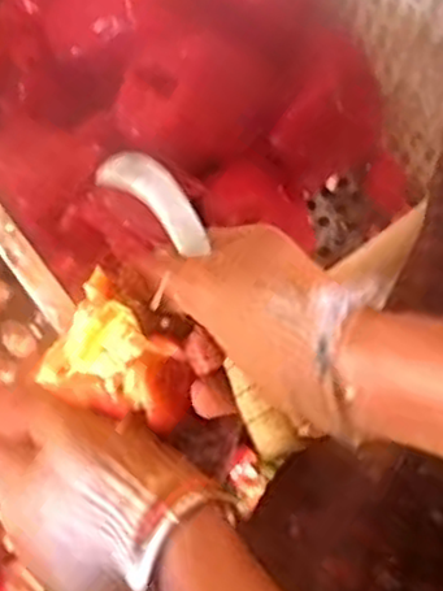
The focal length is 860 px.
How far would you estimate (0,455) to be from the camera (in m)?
0.429

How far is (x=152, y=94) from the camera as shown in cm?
65.4

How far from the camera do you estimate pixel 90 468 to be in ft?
1.328

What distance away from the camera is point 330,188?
0.799m

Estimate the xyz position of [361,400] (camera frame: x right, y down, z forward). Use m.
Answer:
(0.058, 0.043, 0.372)

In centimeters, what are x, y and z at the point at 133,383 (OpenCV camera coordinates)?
(-4.2, 4.1, 41.2)

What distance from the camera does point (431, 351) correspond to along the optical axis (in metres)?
0.357

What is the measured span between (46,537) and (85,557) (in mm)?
21

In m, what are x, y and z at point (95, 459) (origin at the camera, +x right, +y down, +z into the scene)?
(-0.059, 0.075, 0.405)

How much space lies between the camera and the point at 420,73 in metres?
0.669

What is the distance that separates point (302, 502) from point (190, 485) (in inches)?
2.39

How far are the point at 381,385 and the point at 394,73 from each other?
1.330 ft

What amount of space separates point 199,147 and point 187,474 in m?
0.322

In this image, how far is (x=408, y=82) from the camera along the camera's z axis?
690 mm

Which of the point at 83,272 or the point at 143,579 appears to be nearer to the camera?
the point at 143,579

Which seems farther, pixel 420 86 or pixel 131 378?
pixel 420 86

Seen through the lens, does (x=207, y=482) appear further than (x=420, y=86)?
No

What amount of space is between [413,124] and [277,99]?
130mm

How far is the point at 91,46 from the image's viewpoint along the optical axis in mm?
694

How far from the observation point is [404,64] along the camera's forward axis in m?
0.676

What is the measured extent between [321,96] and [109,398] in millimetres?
367
